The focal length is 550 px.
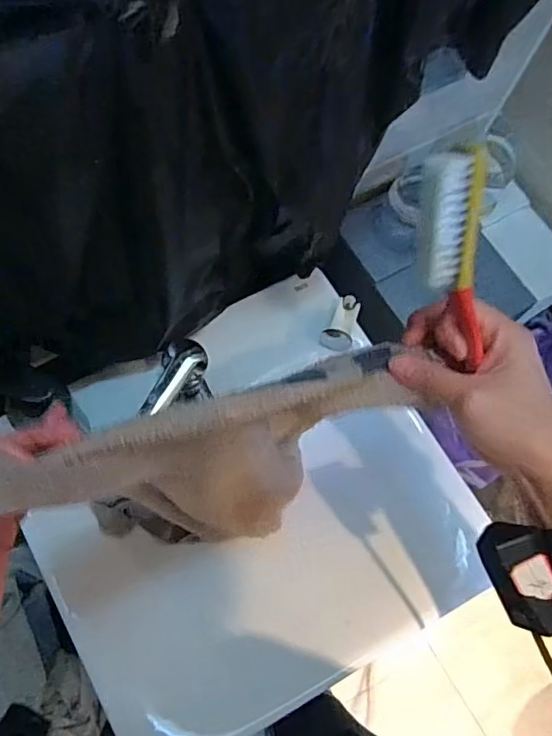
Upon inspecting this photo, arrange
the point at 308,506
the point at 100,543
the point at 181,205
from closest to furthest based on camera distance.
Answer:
the point at 181,205 → the point at 100,543 → the point at 308,506

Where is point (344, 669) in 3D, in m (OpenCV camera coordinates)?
(0.069, 0.324, 0.555)

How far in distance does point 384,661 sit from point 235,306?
1.093 metres

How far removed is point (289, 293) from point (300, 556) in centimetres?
33.0

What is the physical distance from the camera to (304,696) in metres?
0.545

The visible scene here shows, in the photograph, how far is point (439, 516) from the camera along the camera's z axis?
0.647 metres

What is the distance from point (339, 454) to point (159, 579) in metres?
0.270

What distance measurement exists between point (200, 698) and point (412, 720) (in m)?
1.015

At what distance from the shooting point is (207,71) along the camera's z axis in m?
0.395

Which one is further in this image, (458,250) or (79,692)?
(79,692)

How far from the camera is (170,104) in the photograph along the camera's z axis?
397 mm

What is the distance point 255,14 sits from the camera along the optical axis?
380 millimetres

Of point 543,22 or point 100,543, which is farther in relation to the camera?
point 543,22

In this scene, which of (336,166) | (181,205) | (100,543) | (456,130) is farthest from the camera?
(456,130)

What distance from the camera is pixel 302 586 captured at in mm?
627

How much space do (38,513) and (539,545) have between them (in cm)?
49.1

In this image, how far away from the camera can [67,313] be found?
19.53 inches

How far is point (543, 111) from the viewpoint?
76.6 centimetres

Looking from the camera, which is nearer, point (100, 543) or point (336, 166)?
point (336, 166)

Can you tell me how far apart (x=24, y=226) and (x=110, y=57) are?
12.2cm

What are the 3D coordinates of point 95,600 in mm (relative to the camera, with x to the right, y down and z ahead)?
(-205, 264, 563)

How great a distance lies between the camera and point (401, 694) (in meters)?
1.321

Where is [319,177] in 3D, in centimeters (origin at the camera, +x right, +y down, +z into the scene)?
(3.2, -16.3, 52.9)
